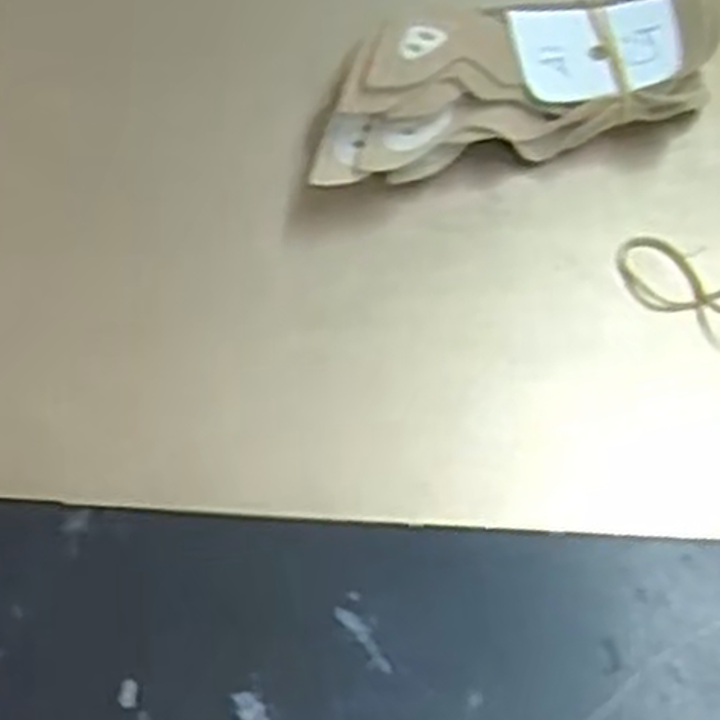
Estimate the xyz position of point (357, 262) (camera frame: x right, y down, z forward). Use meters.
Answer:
(-0.001, -0.031, 0.375)

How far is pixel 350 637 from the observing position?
300 millimetres

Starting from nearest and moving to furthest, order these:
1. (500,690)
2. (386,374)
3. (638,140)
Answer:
1. (500,690)
2. (386,374)
3. (638,140)

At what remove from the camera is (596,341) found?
0.369 meters

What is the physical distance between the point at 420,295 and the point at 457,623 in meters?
0.111

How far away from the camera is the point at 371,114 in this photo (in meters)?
0.365

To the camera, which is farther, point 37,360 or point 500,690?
point 37,360

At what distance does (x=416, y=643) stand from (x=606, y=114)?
187 mm

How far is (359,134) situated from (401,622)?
15.3 centimetres

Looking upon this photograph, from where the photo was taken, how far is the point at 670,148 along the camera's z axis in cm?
40.3

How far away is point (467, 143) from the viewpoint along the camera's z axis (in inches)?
15.00

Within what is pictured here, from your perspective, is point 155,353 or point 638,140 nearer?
point 155,353

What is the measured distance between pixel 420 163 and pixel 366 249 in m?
0.032

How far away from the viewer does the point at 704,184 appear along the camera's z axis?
39.7cm

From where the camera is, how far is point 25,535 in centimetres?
30.8

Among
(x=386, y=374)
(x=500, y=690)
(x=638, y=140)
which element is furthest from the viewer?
(x=638, y=140)

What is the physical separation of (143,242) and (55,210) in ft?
0.106

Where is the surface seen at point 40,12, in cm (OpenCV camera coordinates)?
(-11.8, -12.8, 43.5)

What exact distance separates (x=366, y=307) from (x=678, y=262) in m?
0.102

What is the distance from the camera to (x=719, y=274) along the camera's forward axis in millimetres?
381

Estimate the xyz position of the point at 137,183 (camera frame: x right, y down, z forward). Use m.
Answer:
(-0.074, -0.059, 0.393)

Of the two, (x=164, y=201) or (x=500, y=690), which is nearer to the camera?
(x=500, y=690)

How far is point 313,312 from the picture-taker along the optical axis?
36.4cm
